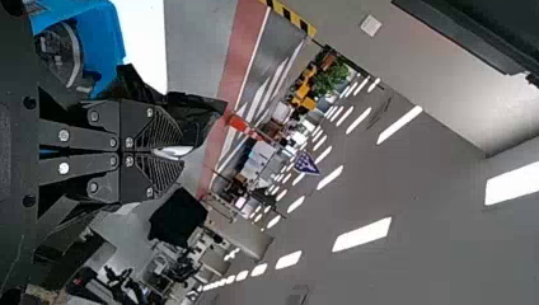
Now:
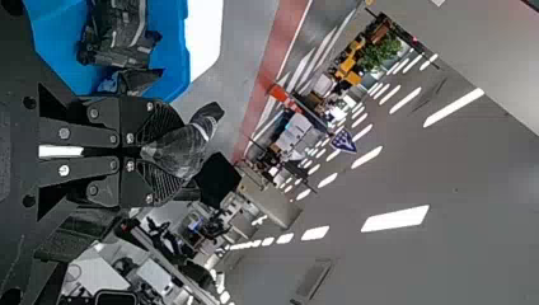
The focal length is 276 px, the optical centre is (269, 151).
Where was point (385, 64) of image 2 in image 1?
[337, 88]
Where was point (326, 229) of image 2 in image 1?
[298, 254]
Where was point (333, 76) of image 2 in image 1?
[290, 103]
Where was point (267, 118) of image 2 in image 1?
[229, 149]
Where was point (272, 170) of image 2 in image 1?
[240, 201]
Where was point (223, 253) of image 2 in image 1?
[195, 296]
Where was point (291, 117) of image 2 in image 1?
[254, 145]
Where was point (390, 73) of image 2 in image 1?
[343, 96]
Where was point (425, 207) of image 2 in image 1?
[388, 219]
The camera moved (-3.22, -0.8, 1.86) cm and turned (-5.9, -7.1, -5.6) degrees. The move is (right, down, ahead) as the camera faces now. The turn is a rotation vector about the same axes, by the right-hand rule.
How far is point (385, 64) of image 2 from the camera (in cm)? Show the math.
Match in image 1: (337, 88)
Lens distortion: small
With the camera's turn undone = (337, 88) rotated by (5.9, 7.1, 5.6) degrees = (385, 63)
Parallax in y = 63 − 64 = -1 px, too small to triangulate
Estimated depth ≈ 965.5 cm
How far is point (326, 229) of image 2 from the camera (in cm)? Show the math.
Match in image 1: (298, 254)
Lens distortion: small
With the camera's turn undone = (298, 254) rotated by (5.9, 7.1, 5.6) degrees = (323, 228)
Parallax in x = 323 − 326 = -3 px, too small to triangulate
Estimated depth ≈ 499.8 cm
